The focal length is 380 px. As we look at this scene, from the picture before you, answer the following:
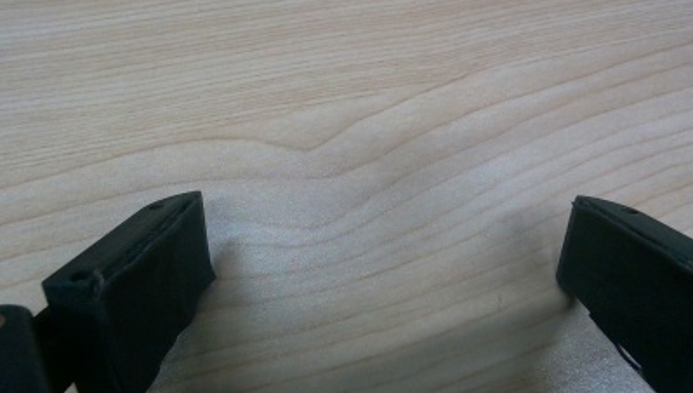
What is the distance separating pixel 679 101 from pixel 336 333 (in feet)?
0.441

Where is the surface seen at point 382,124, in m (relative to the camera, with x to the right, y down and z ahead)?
(0.012, -0.023, 0.121)

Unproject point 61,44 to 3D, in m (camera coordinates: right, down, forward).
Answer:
(-0.102, -0.055, 0.135)

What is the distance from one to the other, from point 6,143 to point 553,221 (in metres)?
0.171

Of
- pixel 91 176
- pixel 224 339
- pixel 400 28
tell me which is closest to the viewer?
pixel 224 339

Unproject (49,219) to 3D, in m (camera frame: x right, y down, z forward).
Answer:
(-0.086, 0.007, 0.109)

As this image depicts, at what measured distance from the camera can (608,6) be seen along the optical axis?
5.61 inches

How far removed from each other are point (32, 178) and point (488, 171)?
14.0 cm

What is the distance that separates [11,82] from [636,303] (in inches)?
7.31

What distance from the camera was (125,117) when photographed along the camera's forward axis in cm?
12.3

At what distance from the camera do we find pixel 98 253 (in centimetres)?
6.2

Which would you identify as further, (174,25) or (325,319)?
(174,25)

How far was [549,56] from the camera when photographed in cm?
13.2

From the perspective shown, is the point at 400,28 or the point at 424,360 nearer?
the point at 424,360

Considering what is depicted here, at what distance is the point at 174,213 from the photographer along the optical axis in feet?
0.254

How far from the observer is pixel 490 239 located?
0.108 metres

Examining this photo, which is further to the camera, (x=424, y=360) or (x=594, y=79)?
(x=594, y=79)

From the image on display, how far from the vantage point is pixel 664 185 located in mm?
111

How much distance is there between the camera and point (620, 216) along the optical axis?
70 millimetres

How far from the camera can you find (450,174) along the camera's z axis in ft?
0.382

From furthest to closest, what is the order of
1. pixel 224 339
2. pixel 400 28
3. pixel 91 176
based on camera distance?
pixel 400 28, pixel 91 176, pixel 224 339

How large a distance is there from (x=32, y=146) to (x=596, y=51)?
0.193m

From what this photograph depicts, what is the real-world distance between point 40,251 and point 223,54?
0.082 meters
